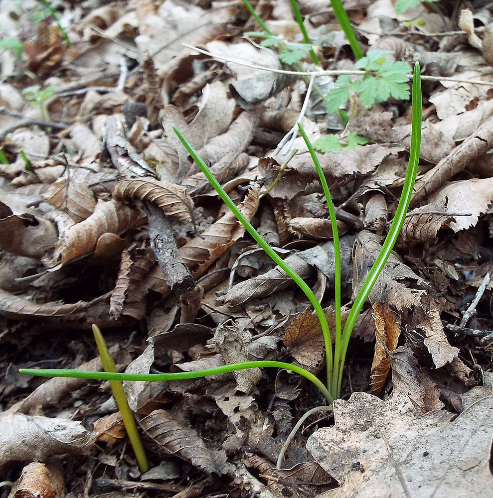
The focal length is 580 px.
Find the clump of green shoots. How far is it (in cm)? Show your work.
Pixel: (358, 304)
Opposite edges: (44, 376), (420, 137)
Size in pixels = √((420 - 44)² + (376 - 137)²) = 446 px
True size ≈ 14.6 cm
Depth = focal length × true size / size in pixels = 580 × 14.6 / 446 = 19.0 cm
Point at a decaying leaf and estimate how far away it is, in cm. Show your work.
Pixel: (386, 337)
Opposite edges: (377, 395), (387, 305)
Size in pixels = √((387 - 377)² + (395 - 305)²) = 91 px
True size ≈ 3.2 cm
Depth = focal length × true size / size in pixels = 580 × 3.2 / 91 = 20.4 cm
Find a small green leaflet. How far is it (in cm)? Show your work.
Pixel: (372, 83)
Opposite edges: (326, 99), (410, 68)
Size in pixels = √((410 - 326)² + (99 - 68)²) = 90 px
True size ≈ 4.3 cm
Depth = focal length × true size / size in pixels = 580 × 4.3 / 90 = 27.7 cm
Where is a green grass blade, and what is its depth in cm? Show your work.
Pixel: (394, 226)
Opposite edges: (339, 393), (418, 64)
Size in pixels = √((418 - 339)² + (393 - 64)²) = 338 px
True size ≈ 11.1 cm
Depth = focal length × true size / size in pixels = 580 × 11.1 / 338 = 19.0 cm
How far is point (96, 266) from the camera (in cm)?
27.5
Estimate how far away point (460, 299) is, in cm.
22.4
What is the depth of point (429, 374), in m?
0.20
